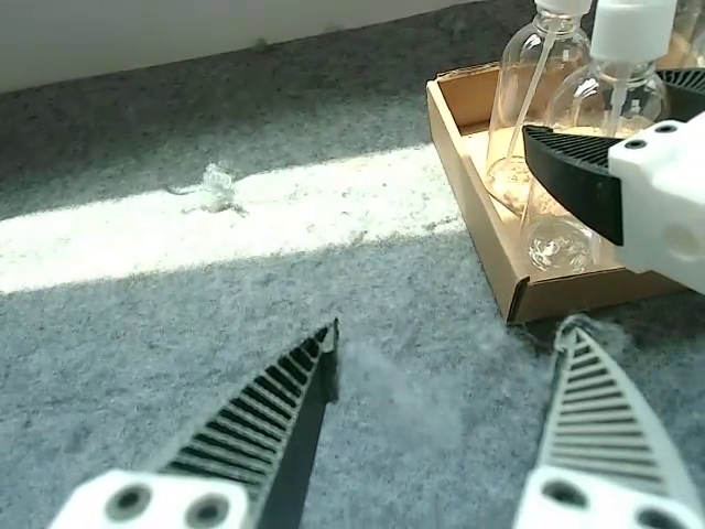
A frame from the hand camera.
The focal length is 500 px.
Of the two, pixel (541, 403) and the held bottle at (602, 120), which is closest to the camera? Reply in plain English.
I'd say the held bottle at (602, 120).
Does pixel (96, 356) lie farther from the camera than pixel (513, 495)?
yep
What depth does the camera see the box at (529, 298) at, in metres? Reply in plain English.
Its depth is about 0.226 meters.
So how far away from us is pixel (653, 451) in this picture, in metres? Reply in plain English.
Somewhere near 0.078 meters.
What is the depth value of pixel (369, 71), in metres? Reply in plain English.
It's roughly 0.378 meters from the lens.
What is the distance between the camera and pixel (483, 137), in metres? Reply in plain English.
Estimated at 0.322 meters.
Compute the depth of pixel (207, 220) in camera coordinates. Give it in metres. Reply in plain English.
Roughly 0.312 meters.
